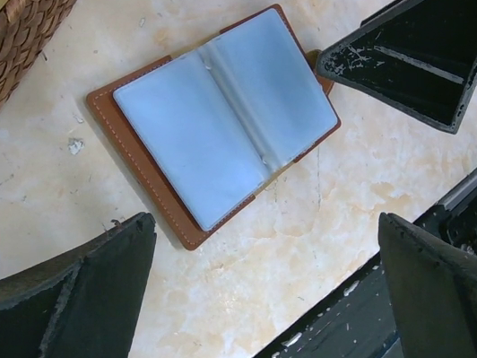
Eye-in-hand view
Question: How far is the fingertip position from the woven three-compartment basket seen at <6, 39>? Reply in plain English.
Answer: The woven three-compartment basket seen at <6, 39> sits 116 millimeters from the gripper's fingertips.

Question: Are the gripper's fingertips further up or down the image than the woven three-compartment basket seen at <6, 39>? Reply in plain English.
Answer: In the image, the gripper's fingertips appear further down.

